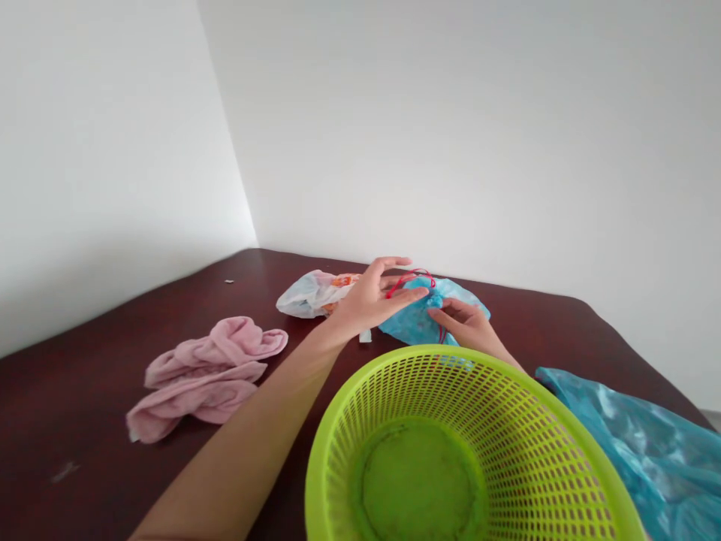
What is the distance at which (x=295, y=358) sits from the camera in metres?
0.314

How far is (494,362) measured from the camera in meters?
0.274

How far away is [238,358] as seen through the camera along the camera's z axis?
1.505 feet

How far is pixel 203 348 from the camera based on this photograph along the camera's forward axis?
456 millimetres

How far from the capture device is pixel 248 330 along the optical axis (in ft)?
1.682

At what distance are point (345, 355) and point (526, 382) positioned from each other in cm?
39.2

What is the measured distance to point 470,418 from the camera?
1.097 ft

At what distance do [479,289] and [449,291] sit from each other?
0.415m

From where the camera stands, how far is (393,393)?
0.334m

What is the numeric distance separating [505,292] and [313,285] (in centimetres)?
71.1

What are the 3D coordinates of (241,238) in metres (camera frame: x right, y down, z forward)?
(-0.441, -0.161, 0.964)

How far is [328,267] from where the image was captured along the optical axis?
2.989 feet

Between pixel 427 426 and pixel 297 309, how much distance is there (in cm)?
38.9

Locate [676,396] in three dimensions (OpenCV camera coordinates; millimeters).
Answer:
(716, 385, 428)

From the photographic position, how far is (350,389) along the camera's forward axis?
0.247m

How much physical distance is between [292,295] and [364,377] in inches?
14.39

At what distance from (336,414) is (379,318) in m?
0.137

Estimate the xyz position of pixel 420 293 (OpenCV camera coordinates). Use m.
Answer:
(0.088, 0.044, 0.328)
